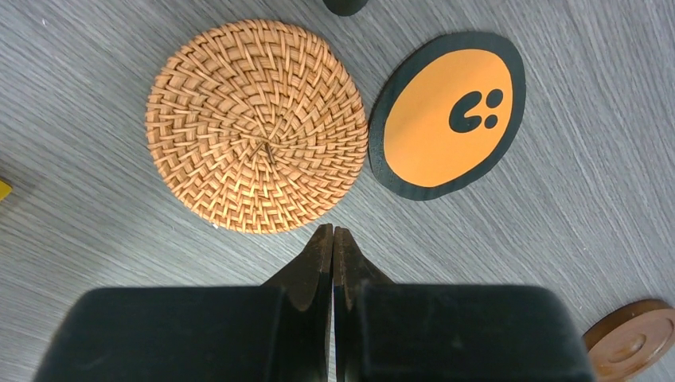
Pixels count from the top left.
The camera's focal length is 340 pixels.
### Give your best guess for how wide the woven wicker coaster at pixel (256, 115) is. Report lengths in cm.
9.5 cm

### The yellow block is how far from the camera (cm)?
14.5 cm

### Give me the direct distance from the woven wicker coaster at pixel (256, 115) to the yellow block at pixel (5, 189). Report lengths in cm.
11.0 cm

